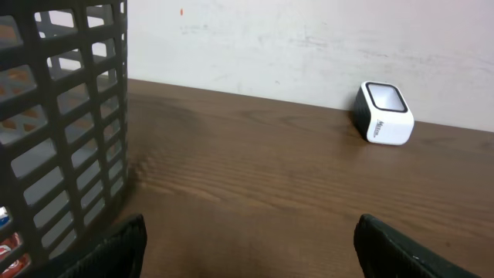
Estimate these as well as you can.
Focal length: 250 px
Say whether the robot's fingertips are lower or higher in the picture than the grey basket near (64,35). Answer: lower
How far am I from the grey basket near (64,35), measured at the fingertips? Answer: 14.7 cm
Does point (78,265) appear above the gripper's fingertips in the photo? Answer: no
